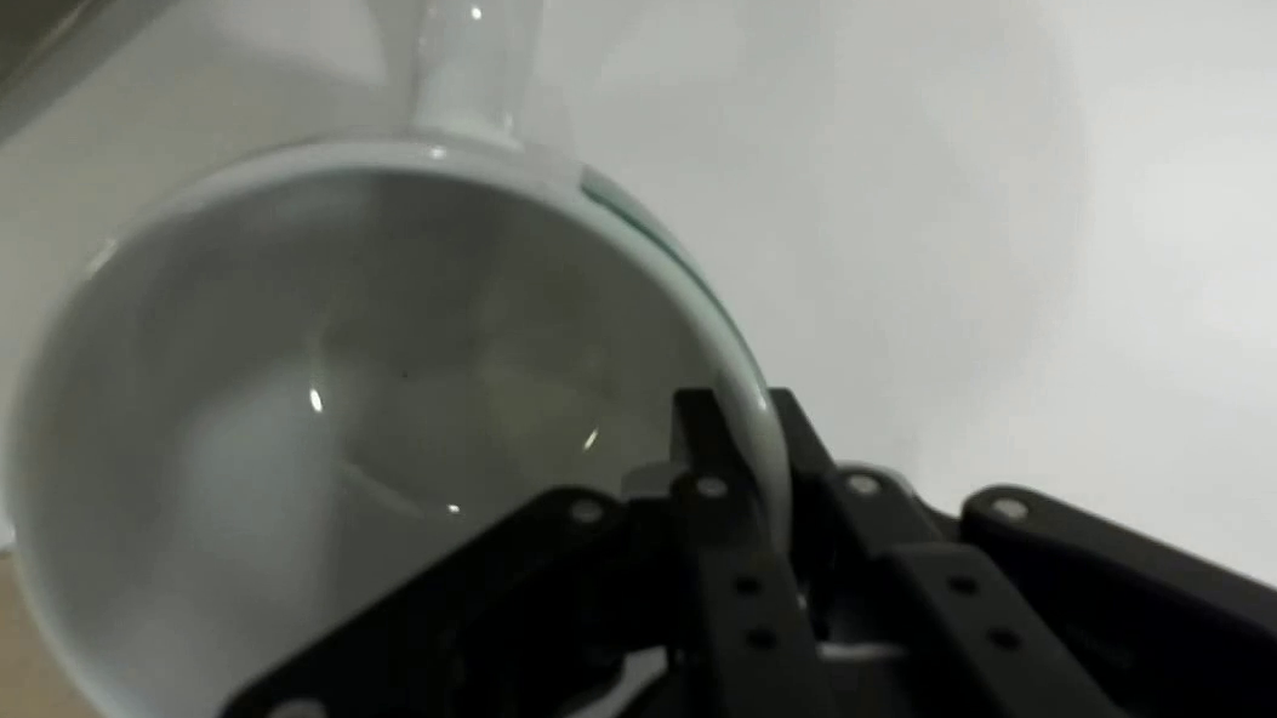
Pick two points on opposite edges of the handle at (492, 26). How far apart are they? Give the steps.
Physical size ≈ 2.5 cm
Edge pixels: (422, 19), (537, 31)
Size in the image = √((537 - 422)² + (31 - 19)²) = 116 px
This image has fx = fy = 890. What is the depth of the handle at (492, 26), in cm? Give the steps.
Depth = focal length · physical size / size in the image = 890 · 2.5 / 116 = 19.2 cm
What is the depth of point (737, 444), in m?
0.143
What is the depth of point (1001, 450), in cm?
23.0
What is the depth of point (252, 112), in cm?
20.2
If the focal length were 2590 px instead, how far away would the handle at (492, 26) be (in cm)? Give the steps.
Depth = focal length · physical size / size in the image = 2590 · 2.5 / 116 = 55.8 cm
